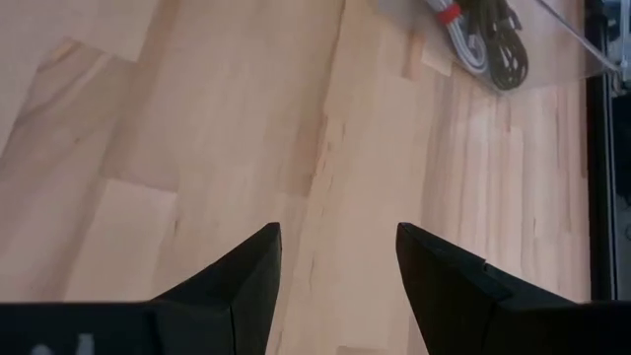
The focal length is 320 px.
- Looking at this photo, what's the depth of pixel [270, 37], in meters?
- About 0.256 meters
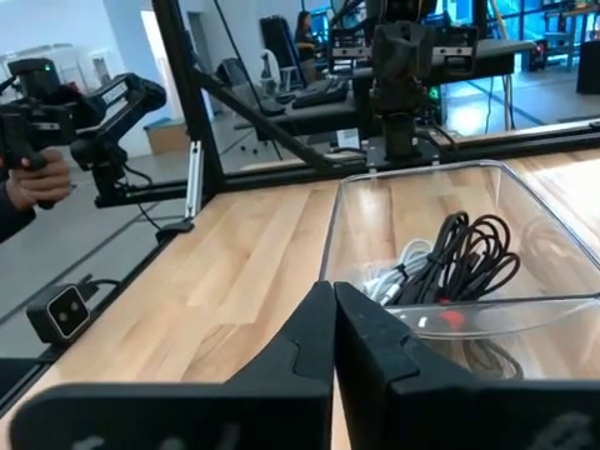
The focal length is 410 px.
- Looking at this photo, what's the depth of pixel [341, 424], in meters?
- About 0.273 meters
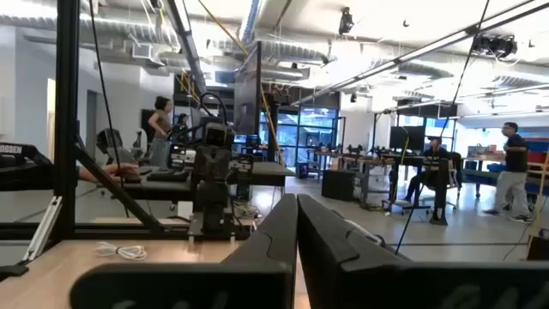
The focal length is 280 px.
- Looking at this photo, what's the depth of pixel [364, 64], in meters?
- About 5.290 meters
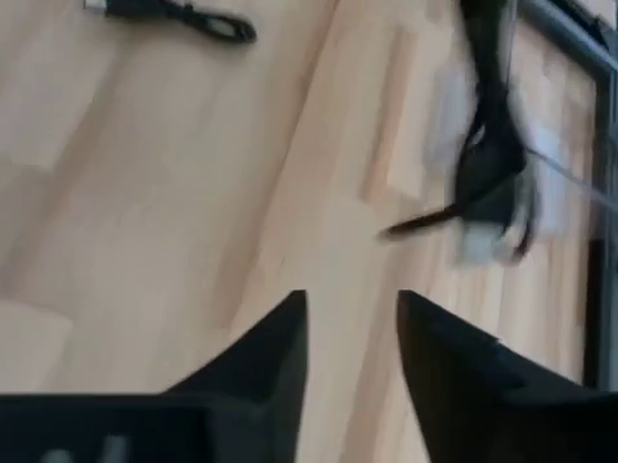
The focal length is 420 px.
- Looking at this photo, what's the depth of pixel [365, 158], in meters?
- About 0.370 meters
